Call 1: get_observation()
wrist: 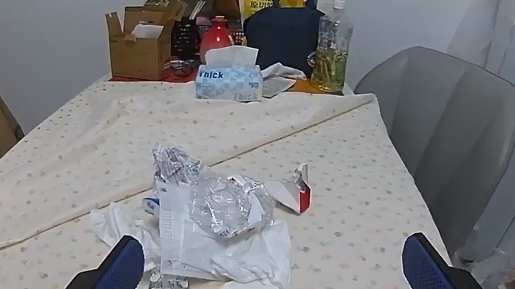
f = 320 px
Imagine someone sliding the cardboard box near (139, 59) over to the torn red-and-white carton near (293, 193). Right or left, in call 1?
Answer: Right.
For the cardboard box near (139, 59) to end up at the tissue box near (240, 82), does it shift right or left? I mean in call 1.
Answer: Right.
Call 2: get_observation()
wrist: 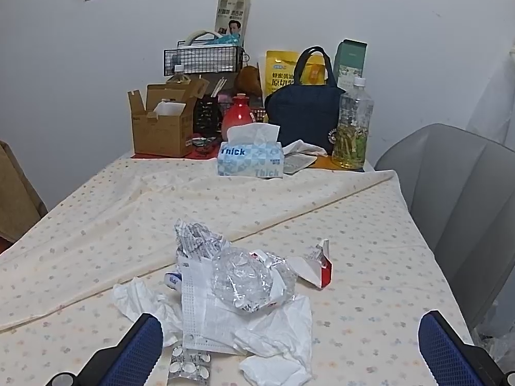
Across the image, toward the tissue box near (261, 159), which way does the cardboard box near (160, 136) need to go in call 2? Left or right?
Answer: Right.
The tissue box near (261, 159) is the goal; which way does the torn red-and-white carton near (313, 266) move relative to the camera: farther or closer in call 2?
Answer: Farther.
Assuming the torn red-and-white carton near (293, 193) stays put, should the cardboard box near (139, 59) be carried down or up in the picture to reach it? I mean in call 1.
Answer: Down.
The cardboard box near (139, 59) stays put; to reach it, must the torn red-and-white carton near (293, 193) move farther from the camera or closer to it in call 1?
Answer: Farther.
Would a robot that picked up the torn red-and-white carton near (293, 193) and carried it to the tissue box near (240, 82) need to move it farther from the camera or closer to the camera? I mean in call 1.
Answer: Farther.
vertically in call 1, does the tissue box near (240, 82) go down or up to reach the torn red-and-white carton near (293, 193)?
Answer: Down.
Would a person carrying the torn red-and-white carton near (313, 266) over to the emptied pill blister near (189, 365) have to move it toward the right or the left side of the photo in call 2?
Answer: Left.
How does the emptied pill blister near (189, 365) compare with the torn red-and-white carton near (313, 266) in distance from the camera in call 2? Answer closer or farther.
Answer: Closer.
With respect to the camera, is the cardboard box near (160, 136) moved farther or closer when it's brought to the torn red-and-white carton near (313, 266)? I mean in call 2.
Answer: Closer.
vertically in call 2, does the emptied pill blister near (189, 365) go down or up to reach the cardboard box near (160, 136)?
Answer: Up.
